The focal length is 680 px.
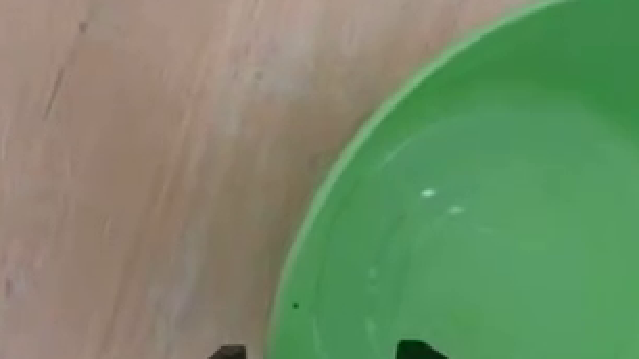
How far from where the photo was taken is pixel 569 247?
5.81 inches

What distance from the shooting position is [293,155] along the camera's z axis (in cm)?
13.8

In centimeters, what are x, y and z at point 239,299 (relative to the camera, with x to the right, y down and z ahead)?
(-1.7, 2.5, 13.7)

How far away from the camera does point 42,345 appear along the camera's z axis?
127mm

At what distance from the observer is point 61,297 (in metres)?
0.128

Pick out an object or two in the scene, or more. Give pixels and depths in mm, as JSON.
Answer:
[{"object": "plain green mini bowl", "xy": [581, 272], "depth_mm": 149}]

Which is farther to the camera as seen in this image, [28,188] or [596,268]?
[596,268]

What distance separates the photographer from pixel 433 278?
0.141m

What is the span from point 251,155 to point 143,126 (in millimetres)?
22

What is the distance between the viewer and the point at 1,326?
0.410ft

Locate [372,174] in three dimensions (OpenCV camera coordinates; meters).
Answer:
(0.010, -0.001, 0.135)

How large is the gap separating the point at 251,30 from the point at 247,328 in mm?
60

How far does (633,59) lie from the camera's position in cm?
12.7

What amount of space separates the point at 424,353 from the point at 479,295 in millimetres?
47

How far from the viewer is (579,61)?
129 mm
